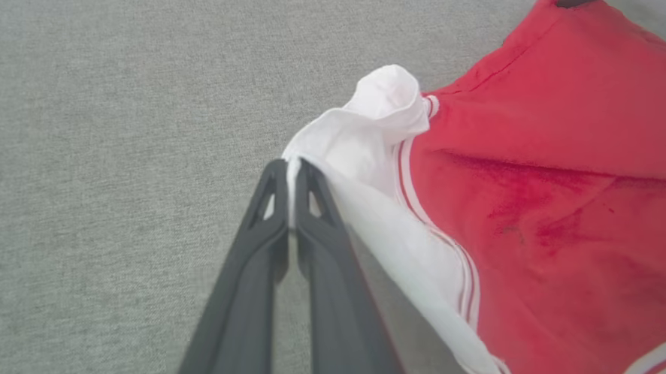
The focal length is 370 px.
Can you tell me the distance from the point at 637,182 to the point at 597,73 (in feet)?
0.331

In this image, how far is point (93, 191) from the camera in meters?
0.191

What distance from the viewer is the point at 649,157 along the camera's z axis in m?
0.265

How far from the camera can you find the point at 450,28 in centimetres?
30.1

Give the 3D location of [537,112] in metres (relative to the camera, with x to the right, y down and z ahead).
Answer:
(0.145, -0.054, 0.264)

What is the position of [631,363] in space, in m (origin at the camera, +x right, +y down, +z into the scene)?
(0.149, 0.088, 0.196)

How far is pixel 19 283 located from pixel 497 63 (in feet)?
1.087

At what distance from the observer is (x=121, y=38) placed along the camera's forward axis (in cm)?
24.5

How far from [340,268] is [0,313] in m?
0.182

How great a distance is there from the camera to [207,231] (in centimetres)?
19.4

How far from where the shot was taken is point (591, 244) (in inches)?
8.84

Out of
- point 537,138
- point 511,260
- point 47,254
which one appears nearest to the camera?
point 47,254

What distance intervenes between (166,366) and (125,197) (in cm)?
8.7

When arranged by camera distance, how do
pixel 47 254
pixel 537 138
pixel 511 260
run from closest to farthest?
pixel 47 254 → pixel 511 260 → pixel 537 138

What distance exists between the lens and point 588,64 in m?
0.303

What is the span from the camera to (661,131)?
279mm

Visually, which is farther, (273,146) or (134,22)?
(134,22)

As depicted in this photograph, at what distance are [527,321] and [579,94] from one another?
185mm

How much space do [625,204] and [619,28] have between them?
0.194 m

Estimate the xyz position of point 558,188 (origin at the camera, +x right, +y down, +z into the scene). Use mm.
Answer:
(143, 0, 241)

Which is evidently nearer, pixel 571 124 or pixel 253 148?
pixel 253 148

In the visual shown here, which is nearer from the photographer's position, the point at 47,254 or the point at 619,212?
the point at 47,254

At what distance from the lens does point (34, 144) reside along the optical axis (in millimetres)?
198
